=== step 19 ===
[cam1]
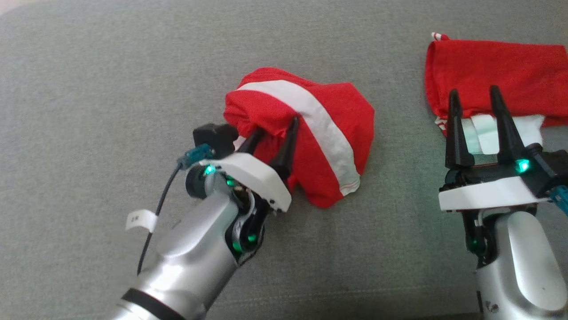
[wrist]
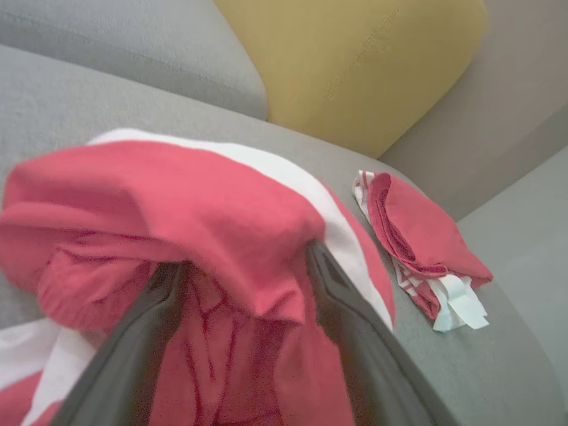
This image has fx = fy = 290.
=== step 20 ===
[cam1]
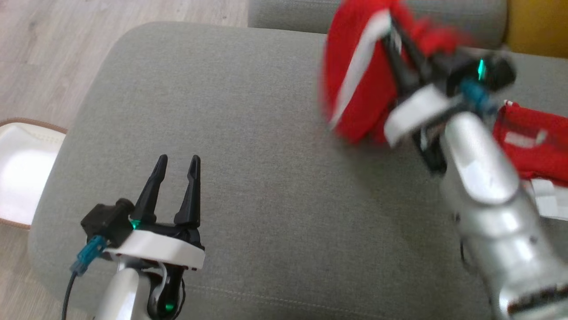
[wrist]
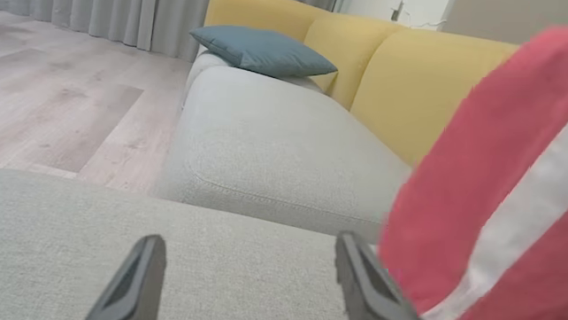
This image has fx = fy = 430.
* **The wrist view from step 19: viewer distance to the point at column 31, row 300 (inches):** 4.4
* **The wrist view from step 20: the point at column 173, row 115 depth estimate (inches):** 82.6
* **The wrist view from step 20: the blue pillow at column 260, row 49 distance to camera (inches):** 69.1
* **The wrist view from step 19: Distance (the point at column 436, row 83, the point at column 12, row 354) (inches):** 29.5
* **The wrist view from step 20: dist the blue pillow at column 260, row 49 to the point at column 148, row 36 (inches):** 86.2
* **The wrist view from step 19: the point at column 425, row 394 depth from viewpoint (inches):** 2.3
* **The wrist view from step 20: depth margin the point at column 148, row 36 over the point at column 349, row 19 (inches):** 54.8
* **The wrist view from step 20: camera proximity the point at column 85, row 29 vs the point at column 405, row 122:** point at column 405, row 122
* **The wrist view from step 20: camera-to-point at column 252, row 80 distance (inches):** 57.9
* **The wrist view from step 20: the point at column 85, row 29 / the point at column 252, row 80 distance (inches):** 104.6
